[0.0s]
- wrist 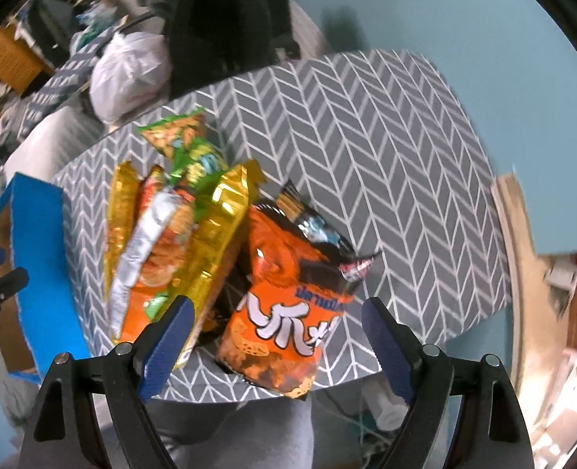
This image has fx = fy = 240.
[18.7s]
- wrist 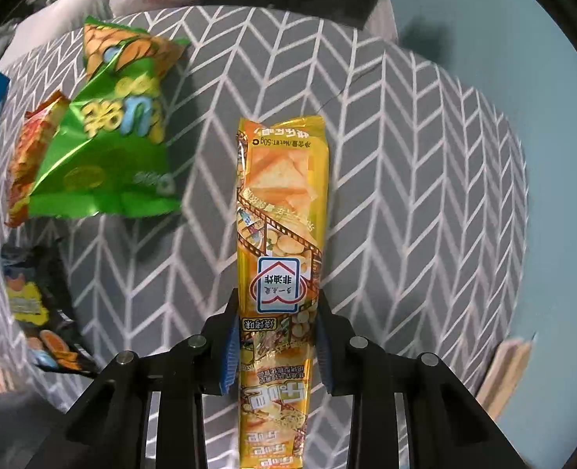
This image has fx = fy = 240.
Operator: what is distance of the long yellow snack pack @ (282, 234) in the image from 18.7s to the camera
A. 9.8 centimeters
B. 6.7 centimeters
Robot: A
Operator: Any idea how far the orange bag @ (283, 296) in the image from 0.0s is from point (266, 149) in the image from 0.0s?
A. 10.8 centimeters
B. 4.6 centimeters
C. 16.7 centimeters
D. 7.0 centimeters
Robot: C
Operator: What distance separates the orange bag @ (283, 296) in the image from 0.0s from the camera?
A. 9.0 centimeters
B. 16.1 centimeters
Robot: B
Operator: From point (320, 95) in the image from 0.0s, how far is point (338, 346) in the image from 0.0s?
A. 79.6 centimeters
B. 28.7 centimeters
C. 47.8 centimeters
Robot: B
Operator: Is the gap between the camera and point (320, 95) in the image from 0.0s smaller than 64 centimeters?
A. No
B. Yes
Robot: B
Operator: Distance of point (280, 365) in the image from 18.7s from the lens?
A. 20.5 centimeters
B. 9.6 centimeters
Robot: B
